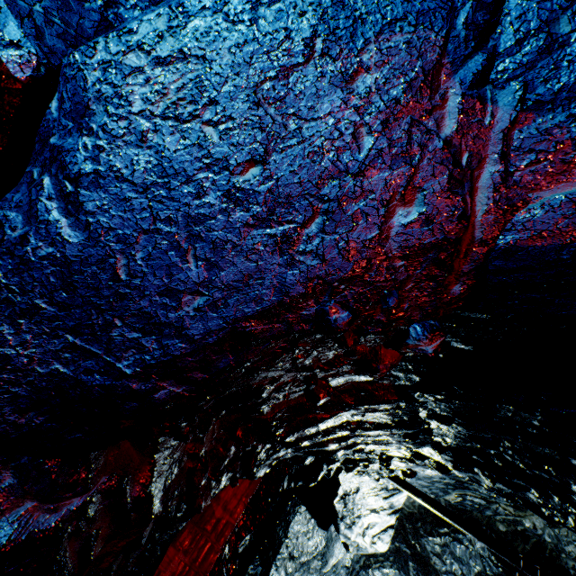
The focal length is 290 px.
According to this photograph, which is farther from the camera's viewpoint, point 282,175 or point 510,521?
point 510,521

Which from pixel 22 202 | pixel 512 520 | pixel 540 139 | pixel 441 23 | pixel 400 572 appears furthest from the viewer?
pixel 400 572

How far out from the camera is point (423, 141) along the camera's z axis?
1.32 meters

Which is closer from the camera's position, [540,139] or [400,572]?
[540,139]

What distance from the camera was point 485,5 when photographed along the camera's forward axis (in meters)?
1.20

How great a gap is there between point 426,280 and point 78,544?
2984mm

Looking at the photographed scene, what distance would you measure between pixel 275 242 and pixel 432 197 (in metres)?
0.78

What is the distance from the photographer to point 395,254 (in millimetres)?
1465

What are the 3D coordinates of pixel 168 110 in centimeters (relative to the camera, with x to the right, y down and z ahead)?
(-53, -79, 128)

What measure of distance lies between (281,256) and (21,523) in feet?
7.63

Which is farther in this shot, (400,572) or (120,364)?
(400,572)

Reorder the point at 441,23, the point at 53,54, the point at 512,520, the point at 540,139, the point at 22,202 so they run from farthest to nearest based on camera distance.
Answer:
the point at 512,520, the point at 53,54, the point at 22,202, the point at 540,139, the point at 441,23

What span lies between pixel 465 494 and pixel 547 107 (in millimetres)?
11782

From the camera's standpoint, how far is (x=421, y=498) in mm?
6906

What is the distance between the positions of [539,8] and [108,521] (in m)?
4.00

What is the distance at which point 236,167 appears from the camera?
53.1 inches

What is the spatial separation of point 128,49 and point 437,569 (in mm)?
16633

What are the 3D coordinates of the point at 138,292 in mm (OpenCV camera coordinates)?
(-791, 26, 1520)

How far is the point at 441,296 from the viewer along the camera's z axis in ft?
5.27

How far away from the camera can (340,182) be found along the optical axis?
4.45ft

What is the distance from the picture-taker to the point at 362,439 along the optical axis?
394 centimetres

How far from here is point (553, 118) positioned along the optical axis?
4.19 ft

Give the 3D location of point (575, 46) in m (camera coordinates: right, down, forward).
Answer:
(1.19, -1.00, 1.19)
